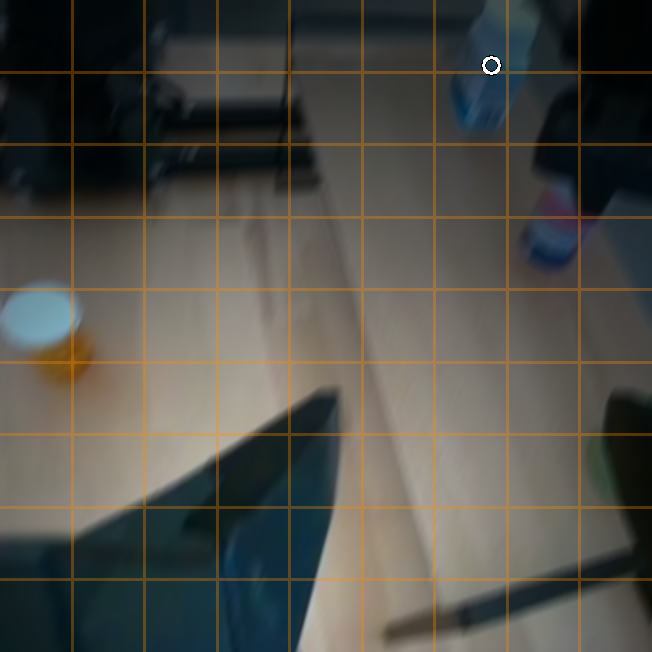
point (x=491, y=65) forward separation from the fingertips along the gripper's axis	34.6 cm.
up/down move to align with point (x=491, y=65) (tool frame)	7.9 cm up.
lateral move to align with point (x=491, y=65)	4.4 cm to the right.
